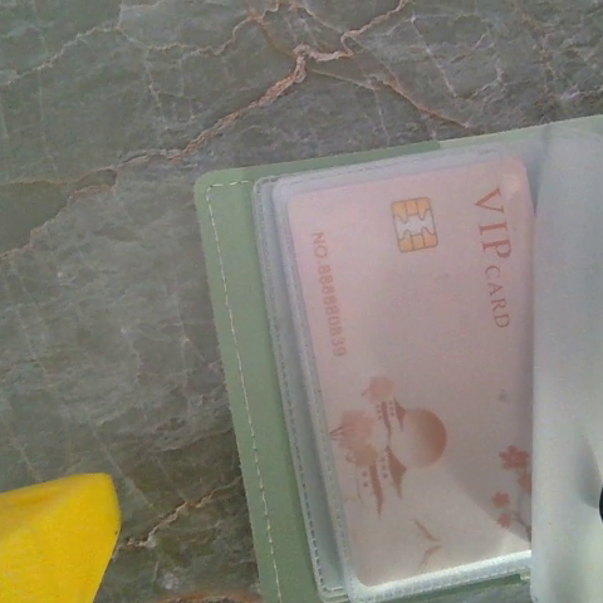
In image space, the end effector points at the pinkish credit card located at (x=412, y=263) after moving up.
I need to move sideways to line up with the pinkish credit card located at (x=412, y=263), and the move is 12 millimetres right.
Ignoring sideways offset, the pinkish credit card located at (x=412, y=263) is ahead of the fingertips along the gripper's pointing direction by 33 millimetres.
